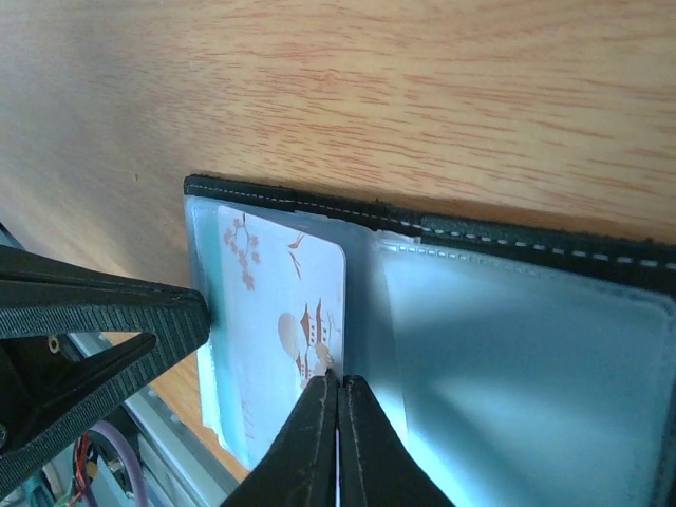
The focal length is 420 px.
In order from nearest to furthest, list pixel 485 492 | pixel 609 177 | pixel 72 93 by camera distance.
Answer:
pixel 609 177 → pixel 485 492 → pixel 72 93

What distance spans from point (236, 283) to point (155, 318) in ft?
0.085

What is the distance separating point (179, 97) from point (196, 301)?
7.0 cm

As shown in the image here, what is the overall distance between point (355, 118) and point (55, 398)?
5.11 inches

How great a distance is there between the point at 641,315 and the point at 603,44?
41 mm

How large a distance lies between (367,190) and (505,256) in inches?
1.39

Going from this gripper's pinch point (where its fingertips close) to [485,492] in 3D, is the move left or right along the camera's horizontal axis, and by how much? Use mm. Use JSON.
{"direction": "right", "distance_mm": 31}

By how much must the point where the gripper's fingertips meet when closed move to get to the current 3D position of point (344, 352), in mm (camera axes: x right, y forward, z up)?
(2, 6, 9)

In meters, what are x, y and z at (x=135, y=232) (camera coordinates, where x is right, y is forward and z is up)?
(-0.095, 0.197, 0.008)

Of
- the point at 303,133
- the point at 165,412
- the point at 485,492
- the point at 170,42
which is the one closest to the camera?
the point at 485,492

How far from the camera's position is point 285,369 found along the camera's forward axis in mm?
116

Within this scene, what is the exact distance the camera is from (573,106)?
0.065 m

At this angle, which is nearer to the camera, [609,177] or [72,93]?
[609,177]

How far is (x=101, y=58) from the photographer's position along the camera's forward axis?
0.177 metres

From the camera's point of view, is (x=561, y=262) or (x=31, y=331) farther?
(x=31, y=331)

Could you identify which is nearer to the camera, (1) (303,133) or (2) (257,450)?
(1) (303,133)

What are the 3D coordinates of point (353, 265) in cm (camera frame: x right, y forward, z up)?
(0.4, 9.6, -0.3)

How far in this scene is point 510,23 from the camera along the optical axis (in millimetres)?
68

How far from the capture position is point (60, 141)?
0.241 meters

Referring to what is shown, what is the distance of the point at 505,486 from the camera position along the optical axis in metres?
0.083

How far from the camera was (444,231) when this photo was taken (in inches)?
3.28

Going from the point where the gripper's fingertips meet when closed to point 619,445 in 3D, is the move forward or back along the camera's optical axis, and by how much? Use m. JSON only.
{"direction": "back", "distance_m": 0.027}

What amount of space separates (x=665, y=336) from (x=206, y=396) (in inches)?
5.64

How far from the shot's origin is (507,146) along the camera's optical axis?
73 millimetres

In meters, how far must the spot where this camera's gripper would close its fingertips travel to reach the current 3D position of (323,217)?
0.044

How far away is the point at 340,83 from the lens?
0.095 meters

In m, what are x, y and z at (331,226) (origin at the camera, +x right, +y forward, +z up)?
(-0.001, 0.102, 0.006)
